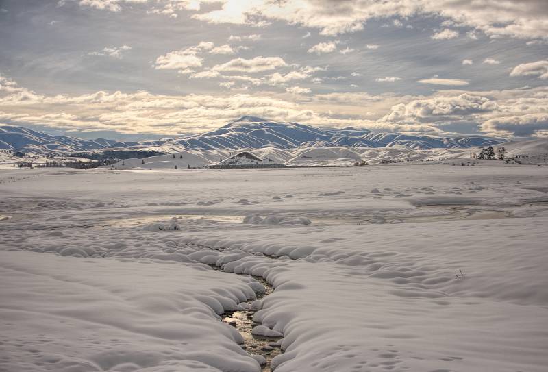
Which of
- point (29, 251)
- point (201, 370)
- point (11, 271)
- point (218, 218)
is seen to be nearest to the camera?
point (201, 370)

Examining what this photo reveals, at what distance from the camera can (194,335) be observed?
7.08 metres

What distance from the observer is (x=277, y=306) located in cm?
931

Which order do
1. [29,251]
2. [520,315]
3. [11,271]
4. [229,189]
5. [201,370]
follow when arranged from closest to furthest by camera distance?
[201,370] < [520,315] < [11,271] < [29,251] < [229,189]

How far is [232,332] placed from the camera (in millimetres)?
7820

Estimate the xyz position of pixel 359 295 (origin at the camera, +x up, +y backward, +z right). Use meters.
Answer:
(-2.64, -9.52, 2.07)

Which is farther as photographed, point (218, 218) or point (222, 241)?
point (218, 218)

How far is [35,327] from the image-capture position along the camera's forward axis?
618cm

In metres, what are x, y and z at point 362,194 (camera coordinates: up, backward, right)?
(-0.74, -35.47, 7.95)

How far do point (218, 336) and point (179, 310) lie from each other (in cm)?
139

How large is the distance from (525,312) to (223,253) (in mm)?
9995

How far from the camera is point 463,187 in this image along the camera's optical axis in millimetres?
39188

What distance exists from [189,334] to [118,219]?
19.3 metres

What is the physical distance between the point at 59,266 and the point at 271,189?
109ft

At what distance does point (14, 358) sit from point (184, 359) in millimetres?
2227

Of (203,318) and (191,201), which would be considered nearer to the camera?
(203,318)

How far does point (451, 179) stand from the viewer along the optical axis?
49812 mm

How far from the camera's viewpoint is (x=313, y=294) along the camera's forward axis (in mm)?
9703

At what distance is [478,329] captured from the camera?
6.93 m

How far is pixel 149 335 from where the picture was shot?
679 centimetres

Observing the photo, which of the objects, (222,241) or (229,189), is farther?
(229,189)

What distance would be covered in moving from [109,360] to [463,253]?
1070 cm

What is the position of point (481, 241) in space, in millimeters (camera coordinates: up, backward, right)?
(-1861, -13273, 6975)
